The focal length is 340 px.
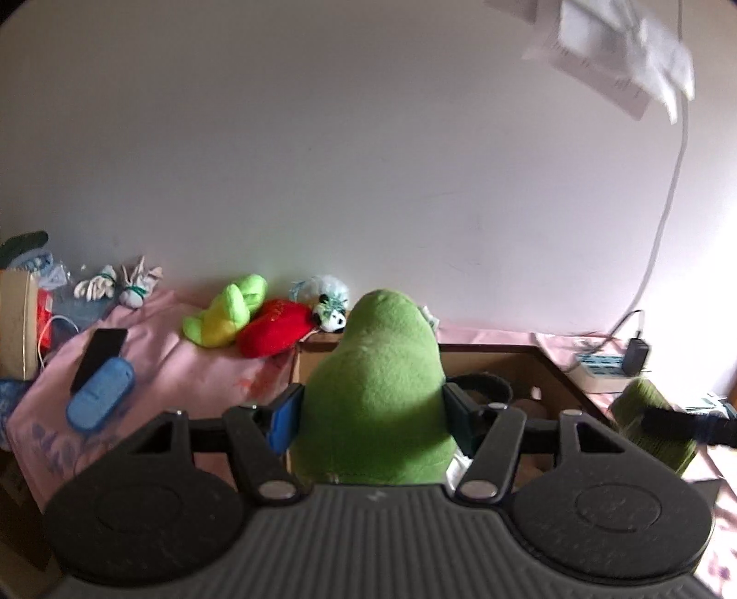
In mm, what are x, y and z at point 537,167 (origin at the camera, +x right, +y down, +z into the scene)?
(318, -282, 601)

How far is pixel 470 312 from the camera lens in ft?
2.363

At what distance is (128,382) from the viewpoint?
399 mm

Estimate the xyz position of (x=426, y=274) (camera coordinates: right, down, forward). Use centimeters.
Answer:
(9.4, -6.5, 68.7)

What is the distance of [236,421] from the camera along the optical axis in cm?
8.8

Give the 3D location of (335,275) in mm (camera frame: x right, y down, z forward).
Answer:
(-89, -62, 683)

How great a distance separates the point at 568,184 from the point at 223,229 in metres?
0.726

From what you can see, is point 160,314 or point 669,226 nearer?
point 160,314

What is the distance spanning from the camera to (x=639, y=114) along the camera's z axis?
383 mm

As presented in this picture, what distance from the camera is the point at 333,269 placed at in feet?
2.229

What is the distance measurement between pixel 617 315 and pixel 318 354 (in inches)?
30.18

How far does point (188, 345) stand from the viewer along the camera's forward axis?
20.73 inches

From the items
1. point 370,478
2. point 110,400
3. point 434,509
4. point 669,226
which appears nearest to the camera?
point 434,509

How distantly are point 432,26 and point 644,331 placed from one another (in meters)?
0.922

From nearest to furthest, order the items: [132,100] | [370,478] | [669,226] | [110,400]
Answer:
[370,478], [110,400], [132,100], [669,226]

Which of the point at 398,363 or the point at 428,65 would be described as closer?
the point at 398,363

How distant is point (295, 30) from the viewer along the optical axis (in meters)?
0.489

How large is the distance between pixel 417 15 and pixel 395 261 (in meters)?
0.509

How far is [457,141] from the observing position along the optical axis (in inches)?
23.06

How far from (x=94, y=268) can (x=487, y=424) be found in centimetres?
96.0

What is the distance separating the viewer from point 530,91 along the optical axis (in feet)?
1.765

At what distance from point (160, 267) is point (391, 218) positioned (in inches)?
20.75

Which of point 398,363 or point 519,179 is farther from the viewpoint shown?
point 519,179
